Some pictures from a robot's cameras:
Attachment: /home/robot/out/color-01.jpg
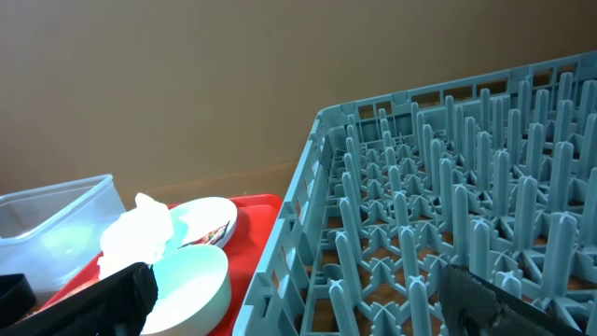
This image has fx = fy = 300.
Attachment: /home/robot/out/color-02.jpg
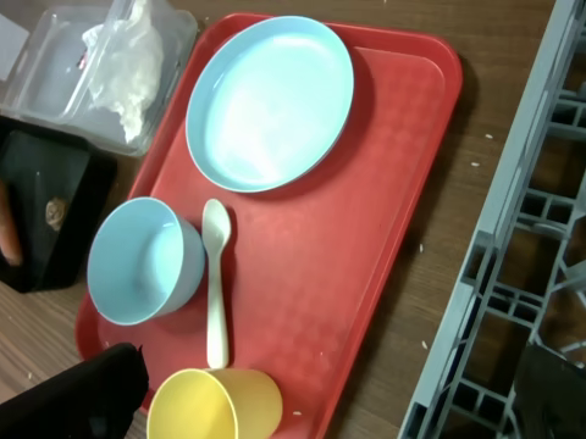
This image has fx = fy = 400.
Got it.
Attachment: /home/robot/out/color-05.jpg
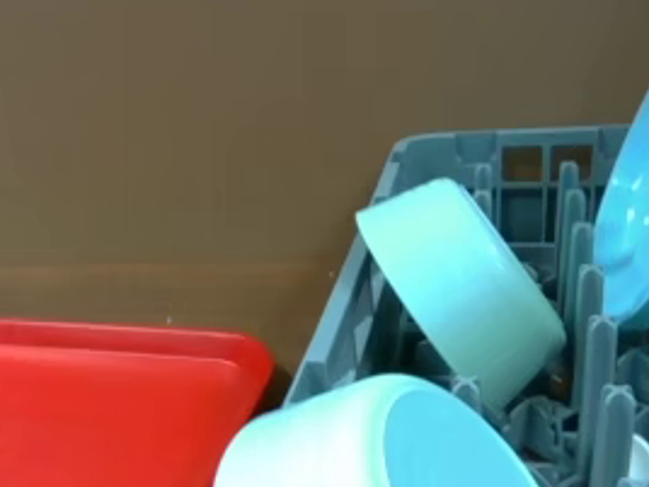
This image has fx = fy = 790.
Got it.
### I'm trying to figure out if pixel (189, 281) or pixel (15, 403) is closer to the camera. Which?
pixel (15, 403)

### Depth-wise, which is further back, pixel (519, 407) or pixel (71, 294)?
pixel (71, 294)

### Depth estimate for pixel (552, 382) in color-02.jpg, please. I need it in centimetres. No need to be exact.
8 centimetres

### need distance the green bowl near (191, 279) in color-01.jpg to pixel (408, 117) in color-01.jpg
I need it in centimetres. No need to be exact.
44 centimetres

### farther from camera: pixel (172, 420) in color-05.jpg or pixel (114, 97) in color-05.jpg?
pixel (114, 97) in color-05.jpg

